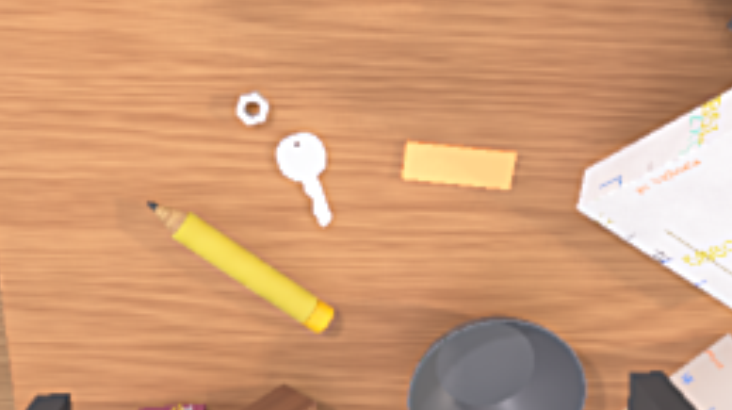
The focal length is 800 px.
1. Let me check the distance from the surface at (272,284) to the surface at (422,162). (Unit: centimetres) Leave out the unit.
12
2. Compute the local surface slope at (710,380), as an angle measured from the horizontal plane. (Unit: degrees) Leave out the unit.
90
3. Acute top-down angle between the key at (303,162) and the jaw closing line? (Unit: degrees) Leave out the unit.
74
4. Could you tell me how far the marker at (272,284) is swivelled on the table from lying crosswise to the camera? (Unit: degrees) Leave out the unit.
39
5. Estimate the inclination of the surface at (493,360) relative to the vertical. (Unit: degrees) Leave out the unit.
90
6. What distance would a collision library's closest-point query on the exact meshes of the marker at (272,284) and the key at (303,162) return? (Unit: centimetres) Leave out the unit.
4
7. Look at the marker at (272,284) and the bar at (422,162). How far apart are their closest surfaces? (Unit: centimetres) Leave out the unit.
9
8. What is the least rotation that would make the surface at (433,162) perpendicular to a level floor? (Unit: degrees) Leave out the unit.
89
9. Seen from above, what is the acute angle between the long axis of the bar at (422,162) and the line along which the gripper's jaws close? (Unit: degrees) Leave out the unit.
9
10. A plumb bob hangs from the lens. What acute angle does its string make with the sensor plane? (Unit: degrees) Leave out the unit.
67
